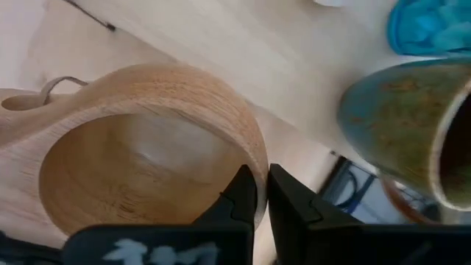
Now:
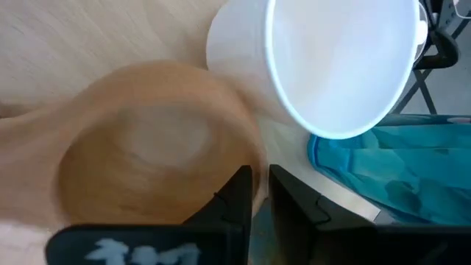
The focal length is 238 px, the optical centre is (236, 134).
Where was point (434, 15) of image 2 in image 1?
out of view
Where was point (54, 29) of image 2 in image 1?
out of view
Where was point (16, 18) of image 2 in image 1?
out of view
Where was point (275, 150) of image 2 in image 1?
[358, 37]
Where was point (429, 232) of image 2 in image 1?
on the gripper
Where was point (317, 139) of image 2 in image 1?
[398, 18]
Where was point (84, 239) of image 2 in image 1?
on the gripper
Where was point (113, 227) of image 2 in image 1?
on the gripper
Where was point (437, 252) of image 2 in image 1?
on the gripper
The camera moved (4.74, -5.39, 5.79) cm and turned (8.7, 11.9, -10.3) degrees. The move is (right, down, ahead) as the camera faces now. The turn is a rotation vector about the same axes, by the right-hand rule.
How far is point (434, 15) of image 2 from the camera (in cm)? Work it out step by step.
Same point in image 1: out of view, so can't triangulate
Depth ≈ 46.4 cm
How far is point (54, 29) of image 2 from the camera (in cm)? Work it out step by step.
Same point in image 1: out of view, so can't triangulate
Depth ≈ 12.9 cm
